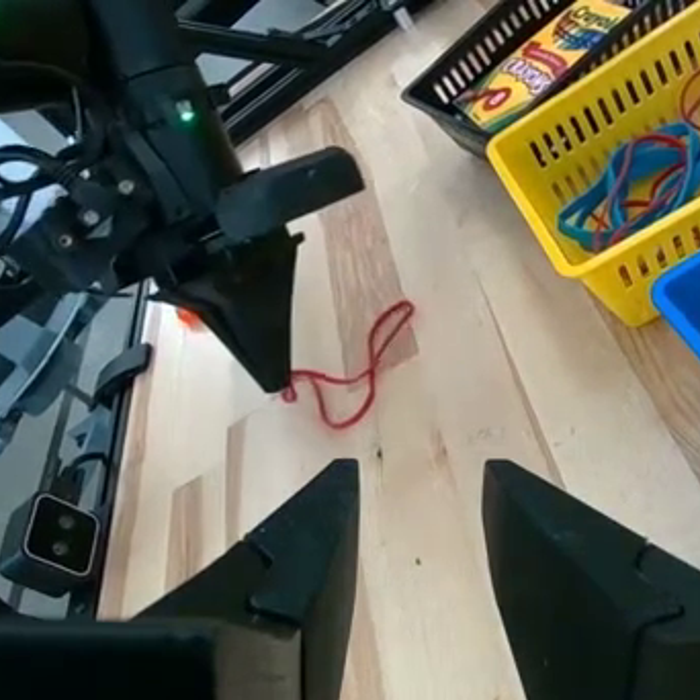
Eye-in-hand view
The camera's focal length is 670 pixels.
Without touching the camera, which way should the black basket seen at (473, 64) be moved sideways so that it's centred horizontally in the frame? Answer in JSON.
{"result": "left"}
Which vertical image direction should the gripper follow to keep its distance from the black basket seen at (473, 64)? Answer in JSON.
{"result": "down"}
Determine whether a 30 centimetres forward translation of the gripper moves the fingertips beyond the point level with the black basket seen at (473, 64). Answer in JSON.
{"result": false}
